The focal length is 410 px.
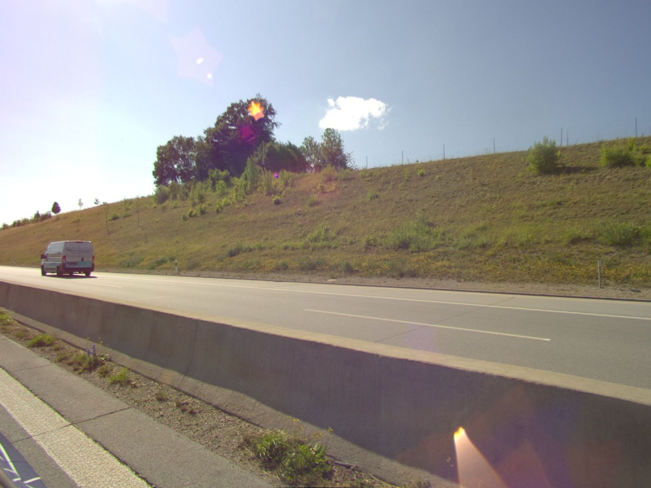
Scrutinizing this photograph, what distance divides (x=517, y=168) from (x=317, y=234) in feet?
51.7

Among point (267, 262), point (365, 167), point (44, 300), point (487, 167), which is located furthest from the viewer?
point (365, 167)

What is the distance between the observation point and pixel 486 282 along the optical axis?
16.8 m

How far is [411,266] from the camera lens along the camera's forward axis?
2049 centimetres

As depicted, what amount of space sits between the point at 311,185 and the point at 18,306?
1655 inches

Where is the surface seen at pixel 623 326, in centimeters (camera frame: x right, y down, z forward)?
(594, 160, 815)

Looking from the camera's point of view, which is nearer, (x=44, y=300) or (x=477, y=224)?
(x=44, y=300)

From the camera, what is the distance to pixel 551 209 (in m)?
21.8

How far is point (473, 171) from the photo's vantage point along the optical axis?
111 ft

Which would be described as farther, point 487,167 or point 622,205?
point 487,167

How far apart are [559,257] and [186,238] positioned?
37.6 metres

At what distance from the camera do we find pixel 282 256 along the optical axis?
2845 cm

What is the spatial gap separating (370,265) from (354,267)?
92cm

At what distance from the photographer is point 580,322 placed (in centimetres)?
860

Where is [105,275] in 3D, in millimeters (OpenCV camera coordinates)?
(-14744, 2082, 27065)

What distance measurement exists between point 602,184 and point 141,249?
143 feet

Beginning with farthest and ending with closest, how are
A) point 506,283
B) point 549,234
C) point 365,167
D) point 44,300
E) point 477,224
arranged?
point 365,167 > point 477,224 > point 549,234 > point 506,283 > point 44,300

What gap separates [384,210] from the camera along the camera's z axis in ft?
102

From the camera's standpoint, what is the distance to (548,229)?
19764mm

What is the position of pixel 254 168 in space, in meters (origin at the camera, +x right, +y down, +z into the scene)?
(-11.19, -11.43, 63.52)

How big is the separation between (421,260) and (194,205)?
5306cm

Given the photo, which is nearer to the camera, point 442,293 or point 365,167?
point 442,293

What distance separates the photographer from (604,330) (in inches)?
308
